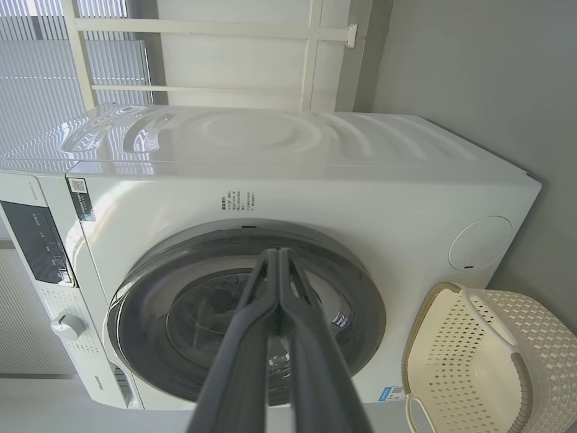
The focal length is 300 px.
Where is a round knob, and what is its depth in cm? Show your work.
Position in the image: (69, 328)
Endpoints: (54, 318), (80, 335)
Size in the image = sqrt((80 - 54)**2 + (335 - 318)**2) = 31 px
Real size ~ 5.0 cm
Depth = focal length * real size / size in the image = 300 * 5.0 / 31 = 48.4 cm
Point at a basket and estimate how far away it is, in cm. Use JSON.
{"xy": [502, 373], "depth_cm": 54.3}
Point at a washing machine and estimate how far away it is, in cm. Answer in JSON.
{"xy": [146, 197], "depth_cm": 39.2}
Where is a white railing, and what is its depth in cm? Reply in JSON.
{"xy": [311, 33], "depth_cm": 102.3}
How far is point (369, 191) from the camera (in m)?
0.42
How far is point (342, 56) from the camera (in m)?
1.14
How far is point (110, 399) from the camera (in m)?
0.63
